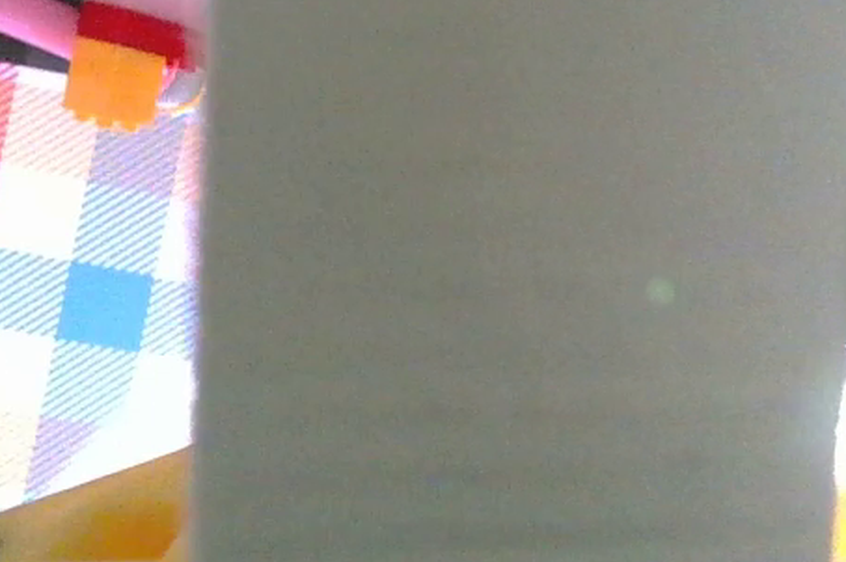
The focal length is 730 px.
Tell me how far the end effector's fingertips are from the pink tube located at (4,8). [cm] Number only. 35.3
